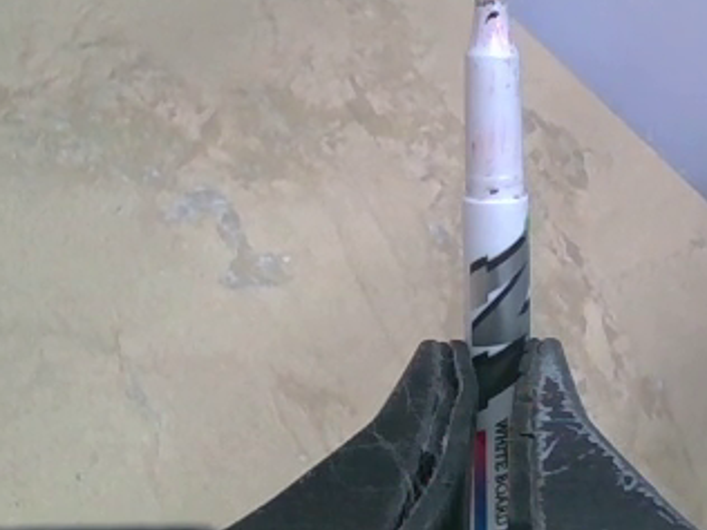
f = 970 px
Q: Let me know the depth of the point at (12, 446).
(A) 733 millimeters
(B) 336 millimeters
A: B
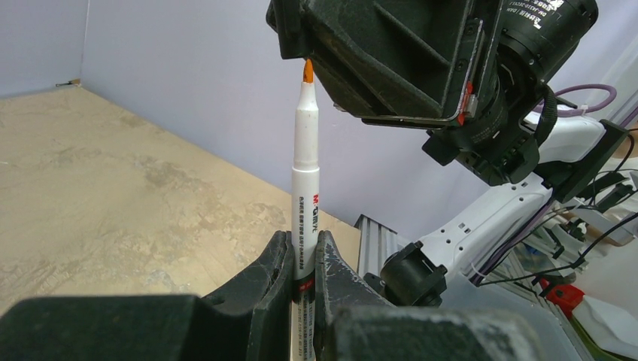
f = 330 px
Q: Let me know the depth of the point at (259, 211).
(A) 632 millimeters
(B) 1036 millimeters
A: A
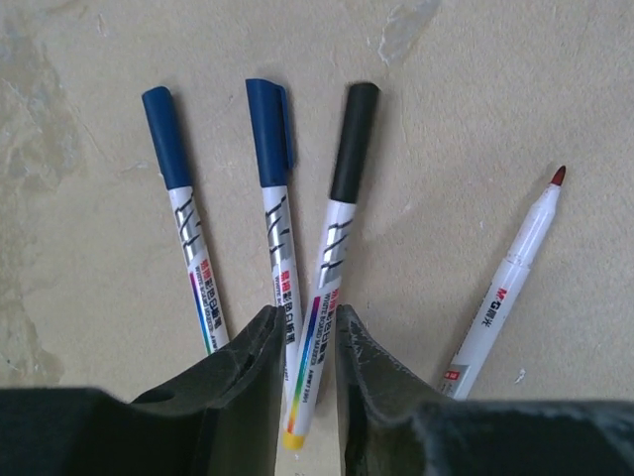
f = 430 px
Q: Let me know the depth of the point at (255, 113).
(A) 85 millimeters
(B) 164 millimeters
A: B
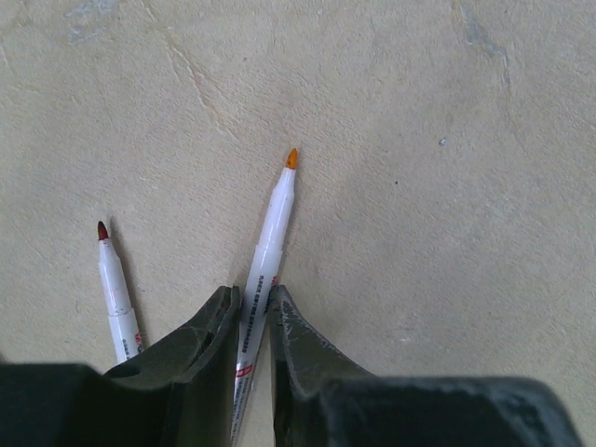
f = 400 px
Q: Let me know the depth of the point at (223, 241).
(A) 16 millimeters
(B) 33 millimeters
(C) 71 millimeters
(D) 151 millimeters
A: D
